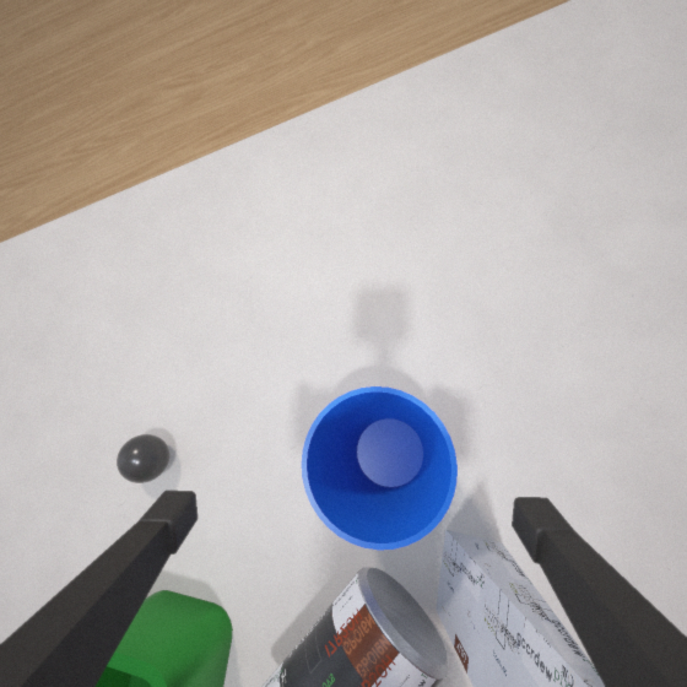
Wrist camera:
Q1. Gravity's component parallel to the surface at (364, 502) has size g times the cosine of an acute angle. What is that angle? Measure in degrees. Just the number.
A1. 7

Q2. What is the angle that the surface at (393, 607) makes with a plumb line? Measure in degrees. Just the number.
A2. 0

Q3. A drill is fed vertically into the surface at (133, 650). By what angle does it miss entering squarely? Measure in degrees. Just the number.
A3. 89

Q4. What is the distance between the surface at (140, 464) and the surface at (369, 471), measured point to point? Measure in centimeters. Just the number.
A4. 18.2

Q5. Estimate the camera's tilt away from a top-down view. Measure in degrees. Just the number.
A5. 16

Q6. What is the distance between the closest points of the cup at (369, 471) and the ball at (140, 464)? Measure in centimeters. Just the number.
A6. 15.4

